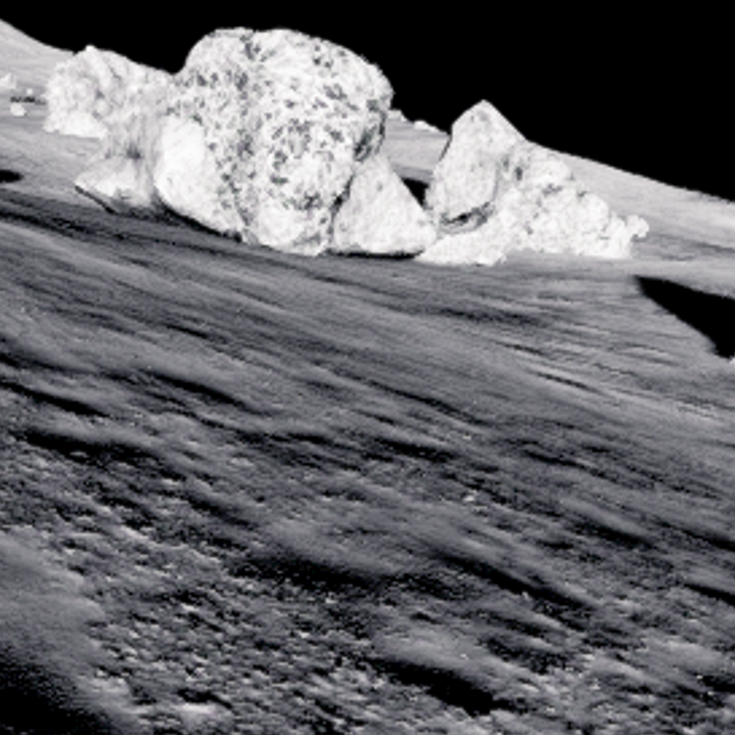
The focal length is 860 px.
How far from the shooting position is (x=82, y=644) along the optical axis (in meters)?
3.71

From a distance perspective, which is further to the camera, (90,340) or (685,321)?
(685,321)

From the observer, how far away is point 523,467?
10.1m

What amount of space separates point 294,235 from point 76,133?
1966 inches

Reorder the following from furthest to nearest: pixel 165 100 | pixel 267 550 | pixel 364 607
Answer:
pixel 165 100 > pixel 267 550 > pixel 364 607

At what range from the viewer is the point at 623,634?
6.07m

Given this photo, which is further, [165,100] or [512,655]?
[165,100]

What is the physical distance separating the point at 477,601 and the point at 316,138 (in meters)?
25.8

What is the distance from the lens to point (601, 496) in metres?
9.85

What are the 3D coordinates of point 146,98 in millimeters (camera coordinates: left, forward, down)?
(9128, 35026, -10889)

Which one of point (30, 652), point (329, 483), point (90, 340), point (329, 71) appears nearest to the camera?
point (30, 652)

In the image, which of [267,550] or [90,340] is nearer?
[267,550]

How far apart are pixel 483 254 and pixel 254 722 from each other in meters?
37.5

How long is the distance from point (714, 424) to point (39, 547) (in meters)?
15.7

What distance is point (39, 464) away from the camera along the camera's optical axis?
18.3 feet

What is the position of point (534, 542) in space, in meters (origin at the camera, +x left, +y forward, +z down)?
(-1.37, 7.43, 1.50)

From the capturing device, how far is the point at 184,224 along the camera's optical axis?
34.4 m

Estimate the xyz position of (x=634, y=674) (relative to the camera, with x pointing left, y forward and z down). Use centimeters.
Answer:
(-162, 546, 191)

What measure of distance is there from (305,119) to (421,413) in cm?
2055

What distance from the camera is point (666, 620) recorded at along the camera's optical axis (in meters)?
6.62

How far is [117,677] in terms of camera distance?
3.57 metres

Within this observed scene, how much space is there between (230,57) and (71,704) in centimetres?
3015

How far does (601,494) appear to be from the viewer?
999 cm
